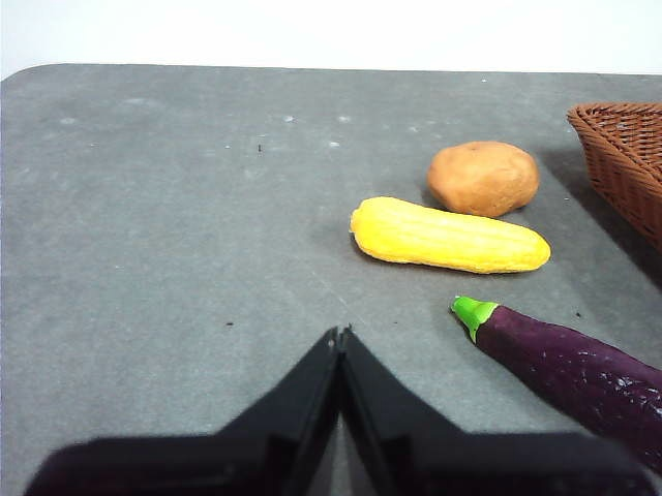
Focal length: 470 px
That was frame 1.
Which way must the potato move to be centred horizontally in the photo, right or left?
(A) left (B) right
A
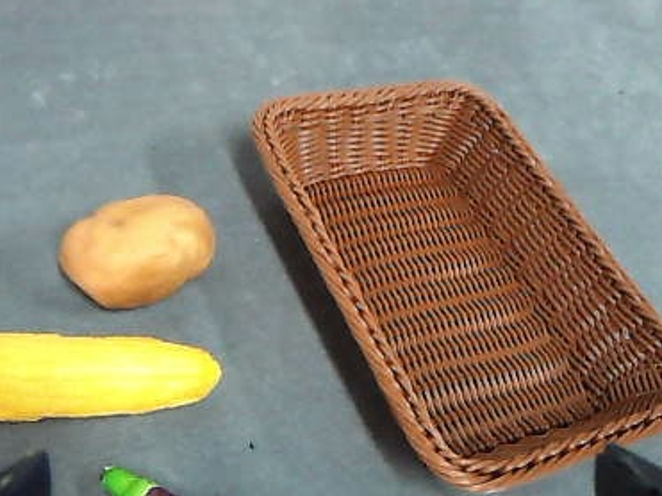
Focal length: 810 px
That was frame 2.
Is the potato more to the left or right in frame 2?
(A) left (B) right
A
